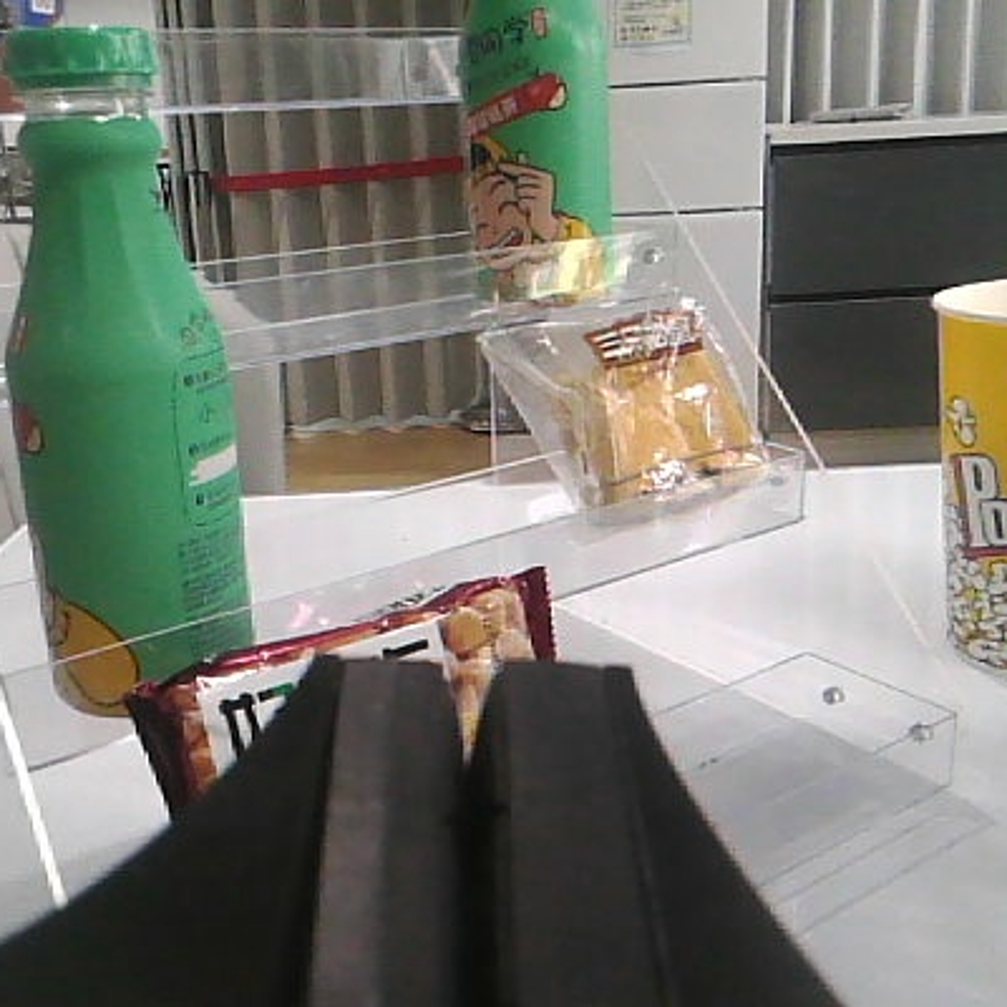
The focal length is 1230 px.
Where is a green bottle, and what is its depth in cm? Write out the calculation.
Position in the image: (122, 424)
Opposite edges: (5, 383), (224, 349)
Span in the image = sqrt((224 - 5)^2 + (383 - 349)^2) = 222 px
True span ≈ 6.4 cm
Distance = focal length * true span / span in the image = 1230 * 6.4 / 222 = 35.5 cm
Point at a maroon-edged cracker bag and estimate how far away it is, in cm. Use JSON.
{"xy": [472, 633], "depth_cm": 39.3}
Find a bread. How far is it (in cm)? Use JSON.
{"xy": [660, 401], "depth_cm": 51.3}
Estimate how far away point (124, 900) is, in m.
0.078
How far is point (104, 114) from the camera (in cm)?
35.1
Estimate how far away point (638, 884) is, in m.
0.082
